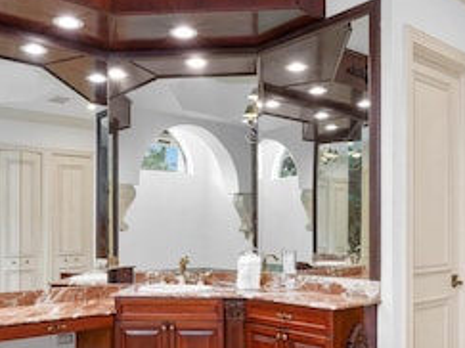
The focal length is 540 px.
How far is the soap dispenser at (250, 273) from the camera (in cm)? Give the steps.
Opposite edges: (249, 250), (247, 290)
Real size ≈ 26.7 cm
Size in the image = √((249 - 247)² + (290 - 250)²) = 40 px
Depth = focal length · real size / size in the image = 540 · 26.7 / 40 = 360.4 cm
